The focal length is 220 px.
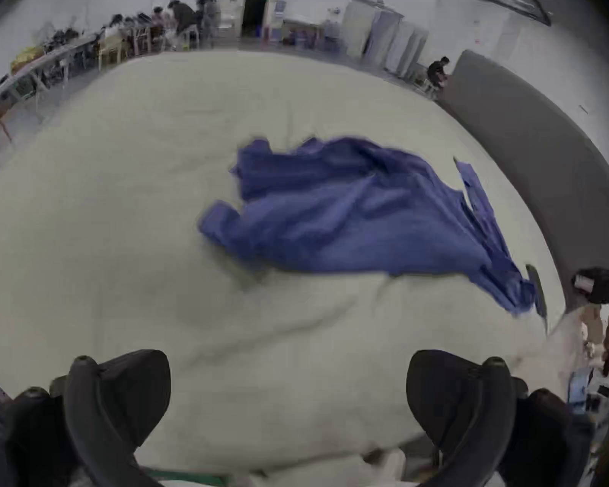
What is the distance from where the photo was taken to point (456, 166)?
53.5 centimetres

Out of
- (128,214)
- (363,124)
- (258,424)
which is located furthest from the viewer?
(363,124)

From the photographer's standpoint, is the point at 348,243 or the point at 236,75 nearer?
the point at 348,243

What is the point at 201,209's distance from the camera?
0.237 m

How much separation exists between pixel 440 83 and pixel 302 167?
560.7 centimetres

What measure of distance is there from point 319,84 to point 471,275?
71.3 cm

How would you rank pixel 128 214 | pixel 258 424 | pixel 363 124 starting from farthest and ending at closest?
pixel 363 124, pixel 128 214, pixel 258 424

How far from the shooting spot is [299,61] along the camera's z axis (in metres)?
0.823

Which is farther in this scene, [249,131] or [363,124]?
[363,124]

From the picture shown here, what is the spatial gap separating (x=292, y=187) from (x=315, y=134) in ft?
0.598

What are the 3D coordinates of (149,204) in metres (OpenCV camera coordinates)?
(-0.193, -0.051, 0.223)

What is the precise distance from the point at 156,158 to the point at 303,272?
28.2 cm

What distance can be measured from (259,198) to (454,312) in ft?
1.052

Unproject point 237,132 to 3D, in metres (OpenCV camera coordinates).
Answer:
(-0.115, -0.197, 0.340)

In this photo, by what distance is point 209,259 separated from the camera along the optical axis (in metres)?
0.209

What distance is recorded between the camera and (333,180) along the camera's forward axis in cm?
30.4

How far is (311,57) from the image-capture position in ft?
11.550

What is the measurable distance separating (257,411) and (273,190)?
25.0 centimetres

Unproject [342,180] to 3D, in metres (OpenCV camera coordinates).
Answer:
(0.057, -0.093, 0.310)

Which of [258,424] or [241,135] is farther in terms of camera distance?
[241,135]

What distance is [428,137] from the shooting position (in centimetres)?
59.3

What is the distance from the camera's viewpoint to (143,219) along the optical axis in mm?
210

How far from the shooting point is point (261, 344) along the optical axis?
18.4 centimetres
